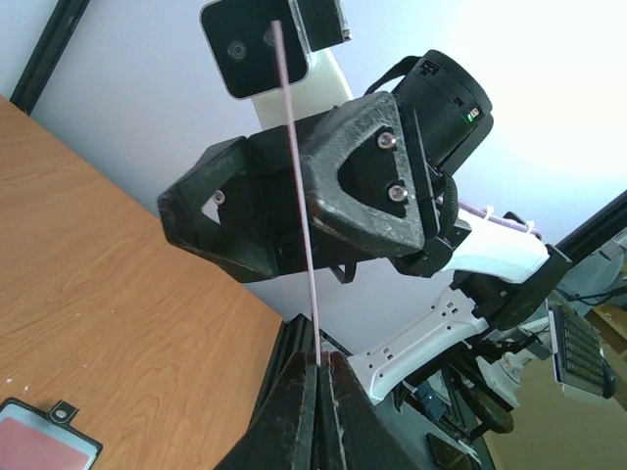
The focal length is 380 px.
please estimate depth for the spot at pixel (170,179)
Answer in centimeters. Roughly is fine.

81 cm

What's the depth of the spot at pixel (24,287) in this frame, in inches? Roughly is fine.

19 in

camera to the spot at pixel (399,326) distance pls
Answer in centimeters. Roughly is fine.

87 cm

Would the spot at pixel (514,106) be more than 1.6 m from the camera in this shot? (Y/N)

N

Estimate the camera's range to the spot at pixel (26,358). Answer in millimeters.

415 mm

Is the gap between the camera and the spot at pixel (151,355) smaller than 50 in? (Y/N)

Y

